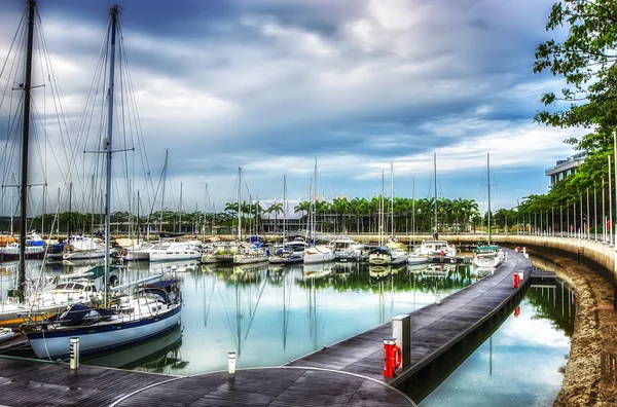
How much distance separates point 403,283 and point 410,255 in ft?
62.7

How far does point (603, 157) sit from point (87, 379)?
35.7 metres

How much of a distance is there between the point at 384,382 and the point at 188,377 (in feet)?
17.0

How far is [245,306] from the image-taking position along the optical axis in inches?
1348

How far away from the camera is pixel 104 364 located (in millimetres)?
18953

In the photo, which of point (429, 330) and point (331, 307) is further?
point (331, 307)

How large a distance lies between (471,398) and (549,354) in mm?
7219

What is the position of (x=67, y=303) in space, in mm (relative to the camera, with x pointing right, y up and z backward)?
(-12141, -5048, -24250)

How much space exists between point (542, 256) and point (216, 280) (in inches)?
2081

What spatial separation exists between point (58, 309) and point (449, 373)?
18455 millimetres

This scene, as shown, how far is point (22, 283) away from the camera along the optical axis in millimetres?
22500

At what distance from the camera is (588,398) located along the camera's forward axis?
13.3m

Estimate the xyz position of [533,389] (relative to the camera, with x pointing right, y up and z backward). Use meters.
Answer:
(7.51, -6.20, -16.09)

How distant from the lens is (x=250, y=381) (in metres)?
12.5

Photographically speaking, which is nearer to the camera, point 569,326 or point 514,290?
point 569,326

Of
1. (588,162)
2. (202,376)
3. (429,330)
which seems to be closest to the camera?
(202,376)

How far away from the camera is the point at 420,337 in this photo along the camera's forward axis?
60.3 ft

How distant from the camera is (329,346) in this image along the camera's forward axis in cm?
1703

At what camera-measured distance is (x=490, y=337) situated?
23.5 metres

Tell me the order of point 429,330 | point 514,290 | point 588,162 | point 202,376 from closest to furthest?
point 202,376 < point 429,330 < point 514,290 < point 588,162

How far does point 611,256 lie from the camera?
33.2m

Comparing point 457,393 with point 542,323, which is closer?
point 457,393

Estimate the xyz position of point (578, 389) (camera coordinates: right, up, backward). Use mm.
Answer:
(7964, -5476, -14211)
